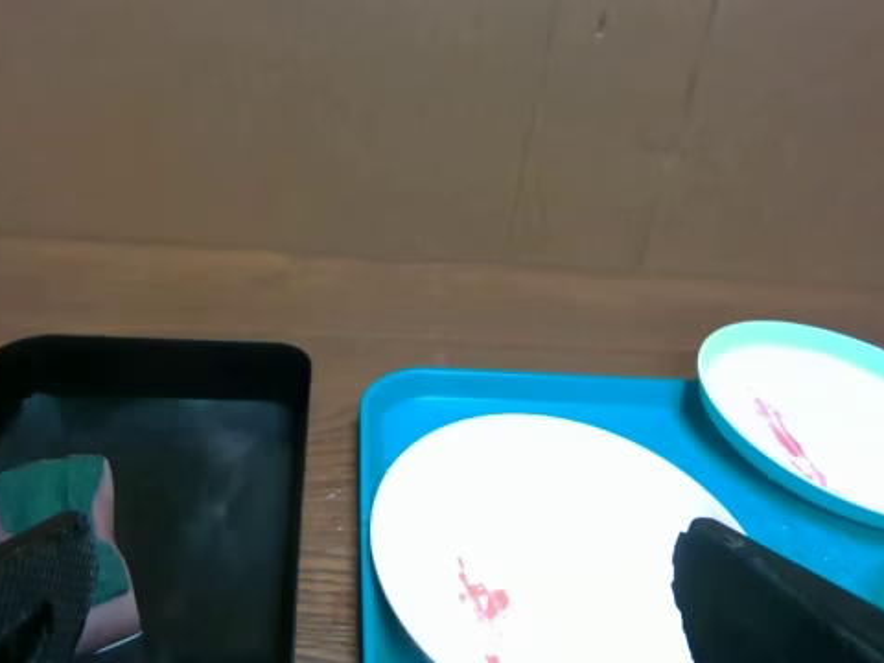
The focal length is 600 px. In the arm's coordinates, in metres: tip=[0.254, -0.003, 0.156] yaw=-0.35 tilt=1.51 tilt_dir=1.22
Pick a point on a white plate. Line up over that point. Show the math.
White plate: at (535, 512)
Spot straight below the gripper: below the image
Gap right in the image ≈ 0.095 m
Gap up in the image ≈ 0.166 m
Image right, in the arm's axes = (cos(yaw), sin(yaw)) = (cos(-0.35), sin(-0.35)) = (0.939, -0.343)
Image up, in the arm's axes = (-sin(yaw), cos(yaw)) = (0.343, 0.939)
Move = gap right × image right + gap up × image up = 0.095 × (0.939, -0.343) + 0.166 × (0.343, 0.939) = (0.146, 0.123) m
New position = tip + move = (0.254, -0.003) + (0.146, 0.123) = (0.400, 0.120) m
Length of the move = √(0.146² + 0.123²) = 0.191 m
Lined up already (within 0.02 m)? 0.191 ≥ 0.02, so no
